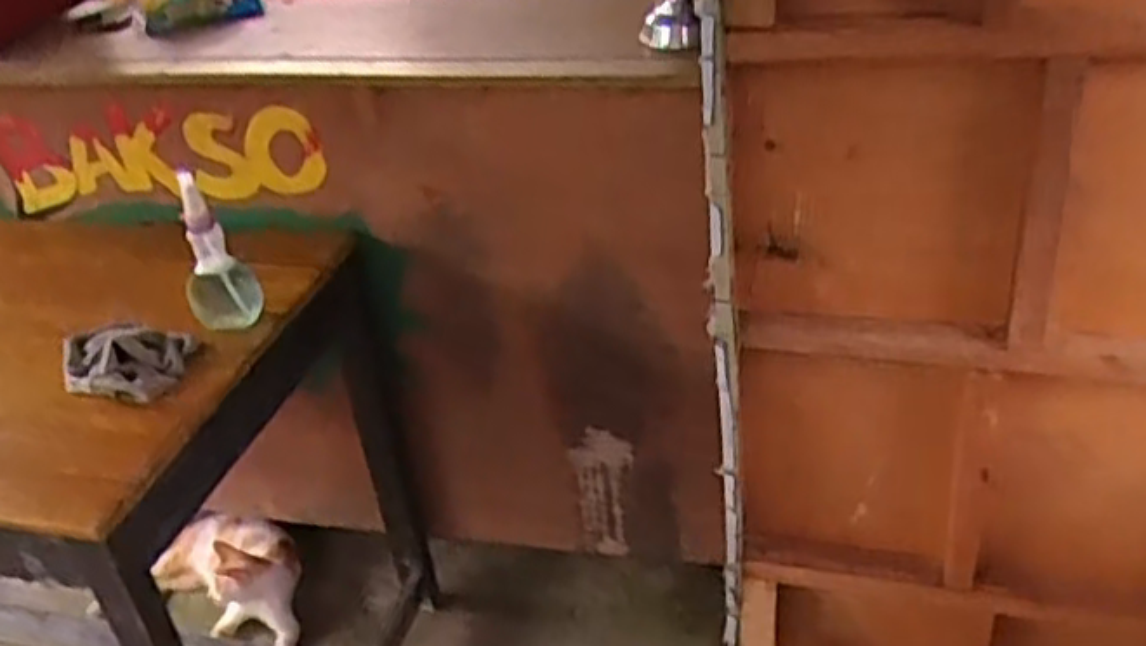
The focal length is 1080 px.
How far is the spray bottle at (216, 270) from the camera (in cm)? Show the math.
Edge pixels: (176, 171), (253, 326)
Actual span ≈ 20.8 cm
Apparent span = √((253 − 176)² + (326 − 171)²) = 173 px
Depth = focal length × actual span ÷ apparent span = 1080 × 20.8 ÷ 173 = 129.8 cm
